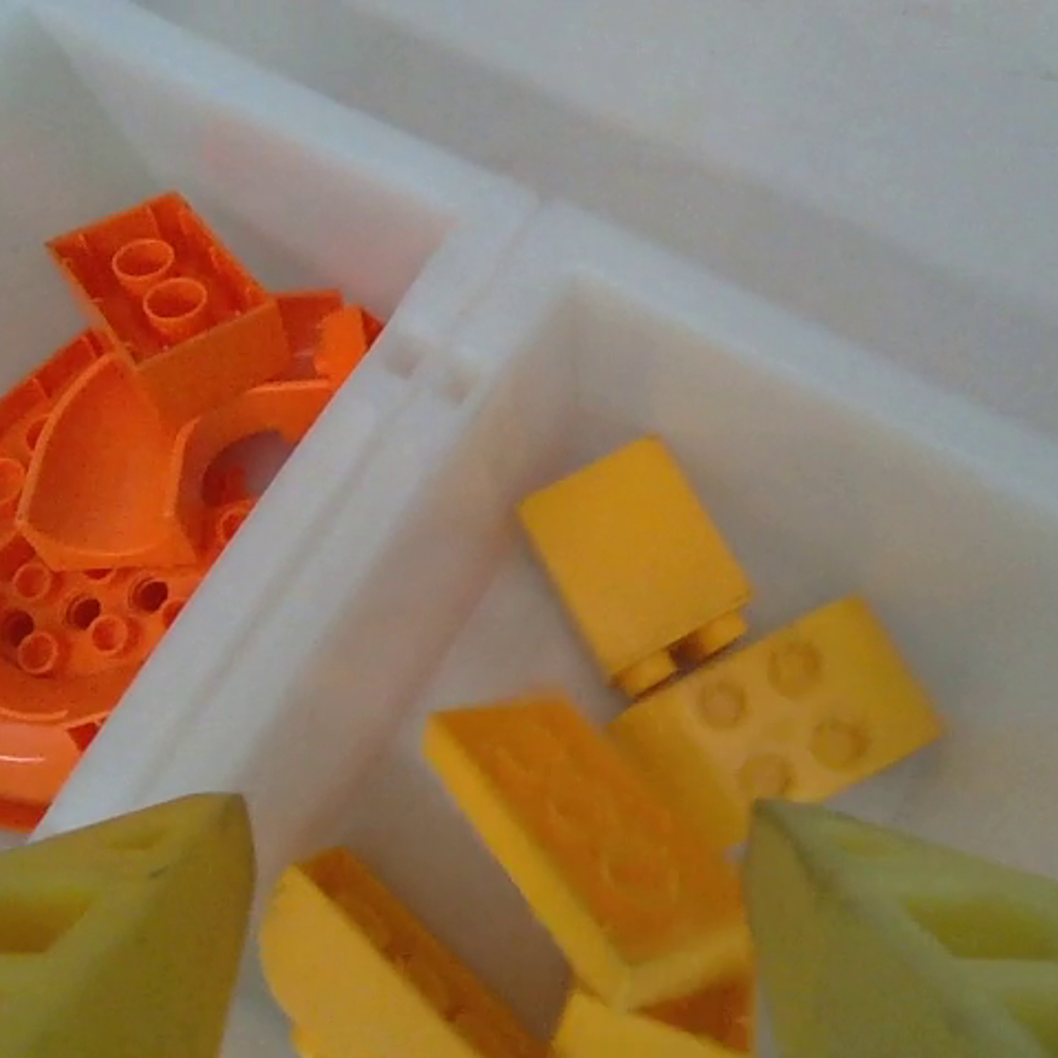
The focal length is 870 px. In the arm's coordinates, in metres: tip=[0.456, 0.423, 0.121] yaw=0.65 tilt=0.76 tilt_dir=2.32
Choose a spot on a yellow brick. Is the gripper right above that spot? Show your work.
Yellow brick: at (629, 891)
Going straight down, the gripper lands at: (529, 820)
Offset right in the picture ≈ 0.017 m
Offset up in the picture ≈ -0.011 m
Picture right, in the arm's axes = (cos(yaw), sin(yaw)) = (cos(0.65), sin(0.65)) = (0.796, 0.605)
Picture up, in the arm's axes = (-sin(yaw), cos(yaw)) = (-0.605, 0.796)
Move = offset right * picture right + offset up * picture up = 0.017 * (0.796, 0.605) + (-0.011) * (-0.605, 0.796) = (0.020, 0.002) m
Target = tip + move = (0.456, 0.423) + (0.020, 0.002) = (0.476, 0.425) m
Length of the move = sqrt(0.020^2 + 0.002^2) = 0.02010 m
Lined up (within 0.02 m)? 0.02010 >= 0.02, so no
